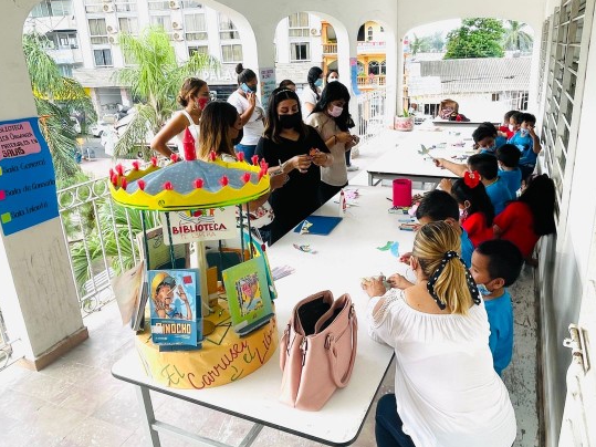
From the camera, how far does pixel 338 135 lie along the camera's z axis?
3.44 metres

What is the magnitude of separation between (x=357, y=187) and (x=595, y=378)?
2490 millimetres

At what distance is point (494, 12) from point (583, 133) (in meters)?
7.68

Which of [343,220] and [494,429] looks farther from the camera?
[343,220]

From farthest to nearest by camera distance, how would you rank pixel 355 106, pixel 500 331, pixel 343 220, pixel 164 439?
pixel 355 106 → pixel 343 220 → pixel 164 439 → pixel 500 331

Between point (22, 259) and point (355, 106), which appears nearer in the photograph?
point (22, 259)

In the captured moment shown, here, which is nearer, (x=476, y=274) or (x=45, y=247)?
(x=476, y=274)

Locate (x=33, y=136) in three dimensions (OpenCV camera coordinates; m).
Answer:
(-1.46, -0.49, 2.70)

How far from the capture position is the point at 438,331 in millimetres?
1364

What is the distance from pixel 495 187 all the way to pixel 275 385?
6.86ft

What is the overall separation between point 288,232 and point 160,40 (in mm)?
8321

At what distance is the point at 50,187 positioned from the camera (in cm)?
284

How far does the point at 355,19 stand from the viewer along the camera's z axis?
7.20m

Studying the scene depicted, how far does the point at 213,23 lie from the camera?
83.5ft

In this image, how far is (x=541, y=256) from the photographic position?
3448 millimetres

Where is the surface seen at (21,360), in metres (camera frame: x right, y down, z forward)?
(-1.62, 0.80, 2.94)

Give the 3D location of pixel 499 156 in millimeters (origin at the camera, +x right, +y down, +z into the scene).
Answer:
(1489, -496, 3326)

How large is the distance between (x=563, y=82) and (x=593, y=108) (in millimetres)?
1564

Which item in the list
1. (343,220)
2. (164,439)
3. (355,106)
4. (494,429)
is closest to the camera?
(494,429)

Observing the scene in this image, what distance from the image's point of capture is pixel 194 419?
2.43 meters

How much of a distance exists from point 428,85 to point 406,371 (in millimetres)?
20588

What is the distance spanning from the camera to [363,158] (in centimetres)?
729

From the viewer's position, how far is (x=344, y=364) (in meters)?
1.44
